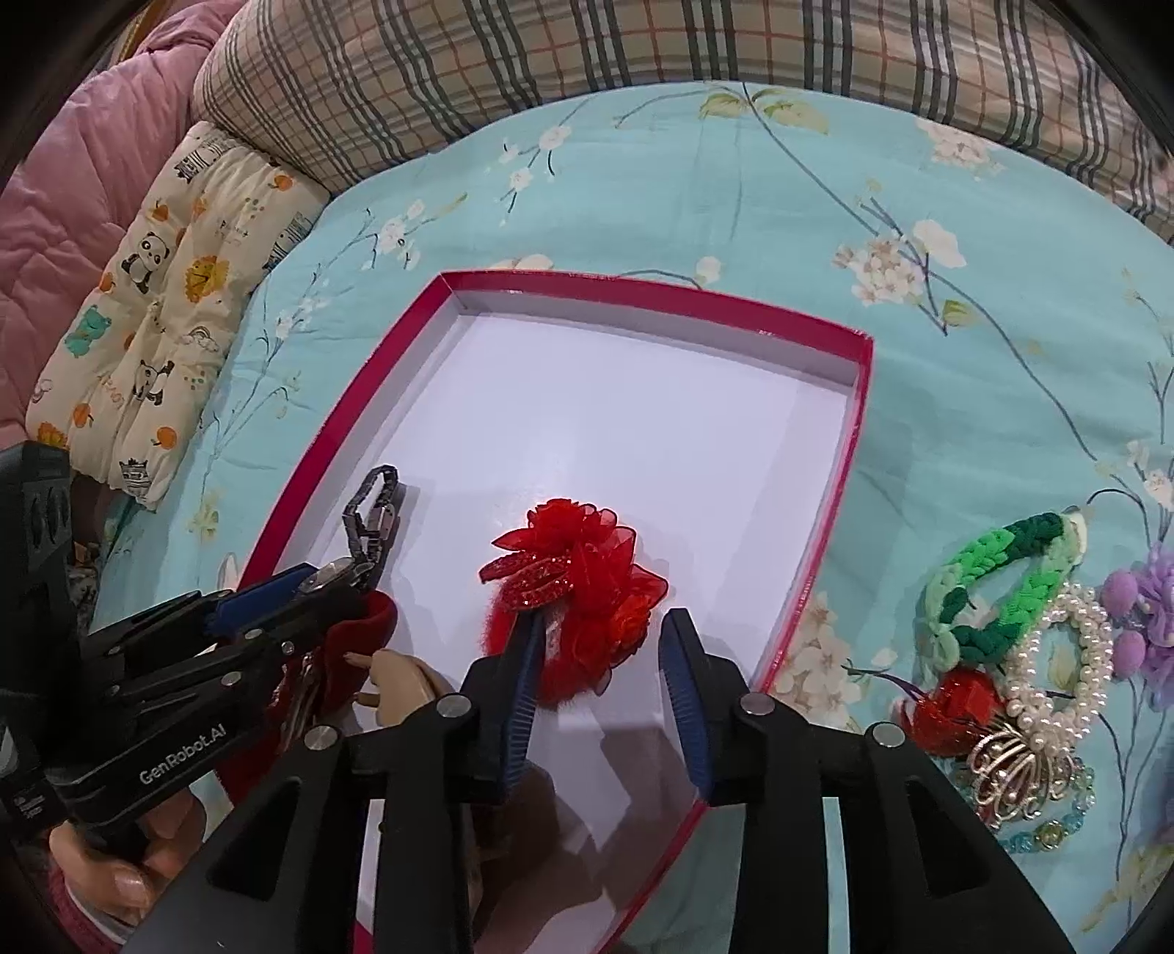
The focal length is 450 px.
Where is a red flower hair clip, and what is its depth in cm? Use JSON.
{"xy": [572, 558], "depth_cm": 12.9}
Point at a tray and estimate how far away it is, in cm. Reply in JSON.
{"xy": [703, 415], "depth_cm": 16.0}
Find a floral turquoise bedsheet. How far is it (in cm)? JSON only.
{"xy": [919, 256], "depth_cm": 14.9}
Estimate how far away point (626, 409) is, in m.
0.171
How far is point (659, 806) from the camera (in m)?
0.112
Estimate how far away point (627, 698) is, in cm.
12.9
